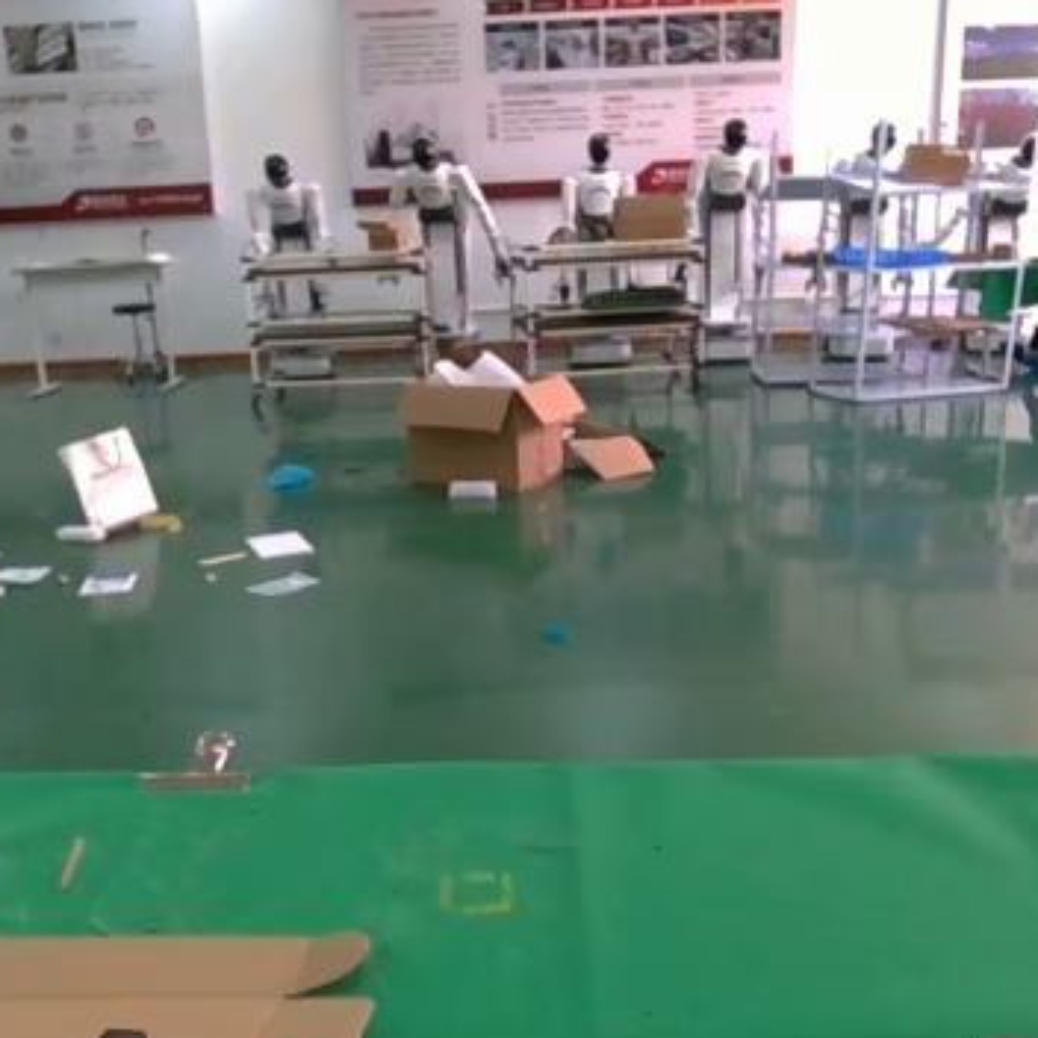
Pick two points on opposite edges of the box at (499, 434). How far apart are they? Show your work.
Actual size ≈ 58.7 cm
Opposite edges: (408, 434), (561, 434)
Size in the image = 561 - 408 = 153 px
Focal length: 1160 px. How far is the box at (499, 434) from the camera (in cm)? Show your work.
Distance from the camera = focal length · actual size / size in the image = 1160 · 58.7 / 153 = 445.0 cm
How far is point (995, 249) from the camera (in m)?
6.347
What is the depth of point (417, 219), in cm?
690.7
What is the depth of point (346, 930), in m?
0.596
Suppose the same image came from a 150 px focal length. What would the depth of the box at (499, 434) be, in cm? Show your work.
Distance from the camera = focal length · actual size / size in the image = 150 · 58.7 / 153 = 57.5 cm
